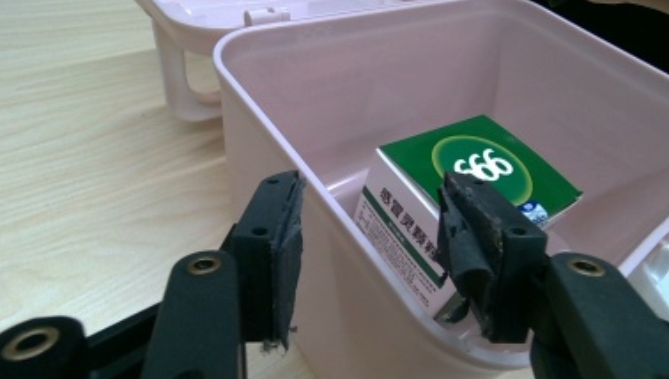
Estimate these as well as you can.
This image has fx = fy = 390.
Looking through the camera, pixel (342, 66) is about 0.21 metres away.
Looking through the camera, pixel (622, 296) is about 0.06 metres away.
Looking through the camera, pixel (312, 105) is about 0.21 metres away.
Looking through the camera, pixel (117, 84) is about 0.33 metres away.
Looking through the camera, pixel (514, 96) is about 0.28 metres away.
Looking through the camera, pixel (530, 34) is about 0.25 metres away.
